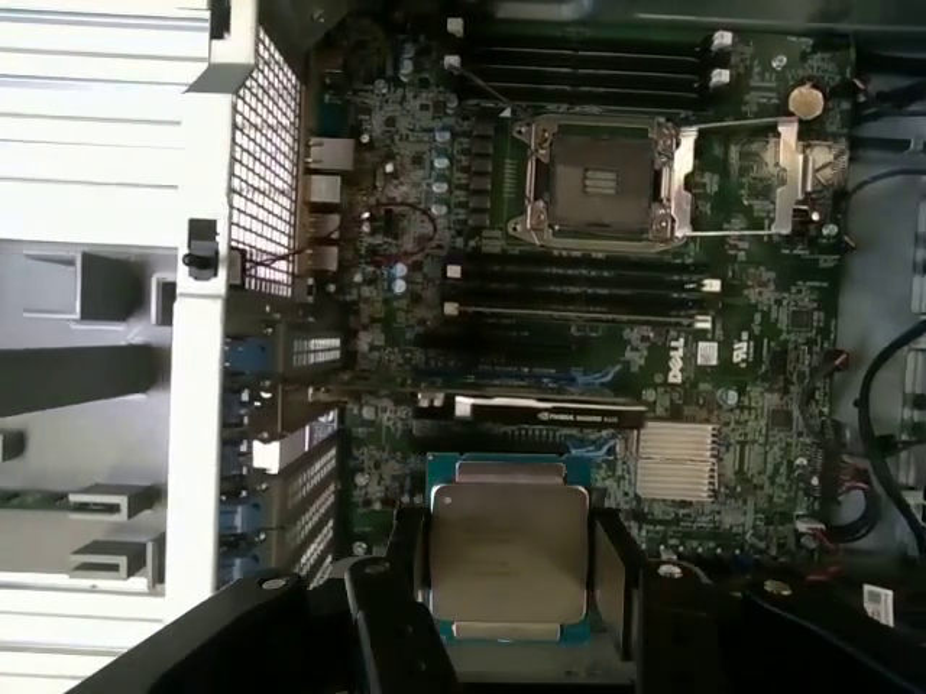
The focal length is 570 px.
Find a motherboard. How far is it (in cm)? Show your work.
Pixel: (586, 232)
Opposite edges: (326, 285), (838, 295)
Size in the image = sqrt((838 - 326)^2 + (295 - 285)^2) = 512 px
True size: about 29.6 cm
Distance = focal length * true size / size in the image = 570 * 29.6 / 512 = 33.0 cm
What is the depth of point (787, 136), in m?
0.30
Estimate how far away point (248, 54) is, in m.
0.19
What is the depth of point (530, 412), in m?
0.26
